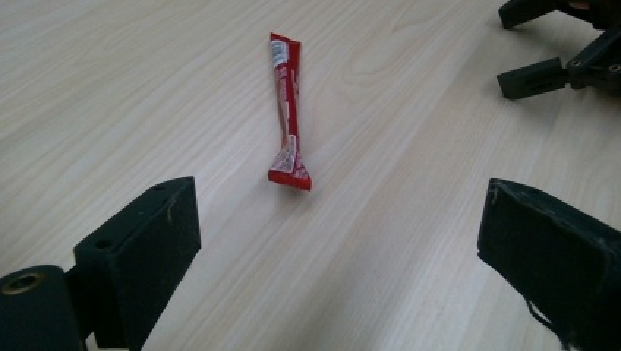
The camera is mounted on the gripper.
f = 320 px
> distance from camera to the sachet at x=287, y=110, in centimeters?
About 20.7 cm.
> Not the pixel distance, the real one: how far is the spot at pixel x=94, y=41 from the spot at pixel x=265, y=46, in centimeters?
About 14.1 cm.
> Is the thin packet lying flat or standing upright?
It is lying flat on the surface.
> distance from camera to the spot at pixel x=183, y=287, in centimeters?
About 17.2 cm.
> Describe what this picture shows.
A slim red packet lies on a pale wood-grain surface between two black gripper fingers, with part of another black gripper visible at the top right.
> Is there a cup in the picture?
No, there is no cup in the picture.
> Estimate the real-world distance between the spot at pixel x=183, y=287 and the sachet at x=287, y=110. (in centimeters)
About 12.2 cm.
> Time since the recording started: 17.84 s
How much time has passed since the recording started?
17.84 seconds
